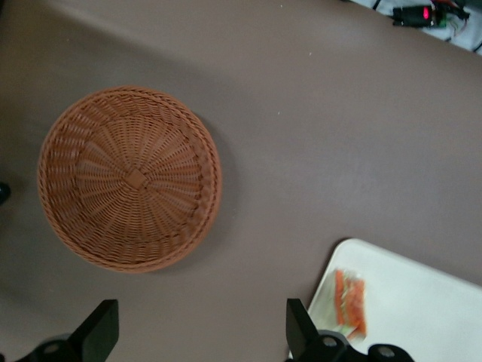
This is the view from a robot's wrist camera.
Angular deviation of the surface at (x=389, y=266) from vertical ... 90°
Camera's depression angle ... 87°
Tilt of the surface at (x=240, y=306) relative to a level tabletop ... 0°
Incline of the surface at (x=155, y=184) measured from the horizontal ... 3°
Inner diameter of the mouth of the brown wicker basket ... 27 cm
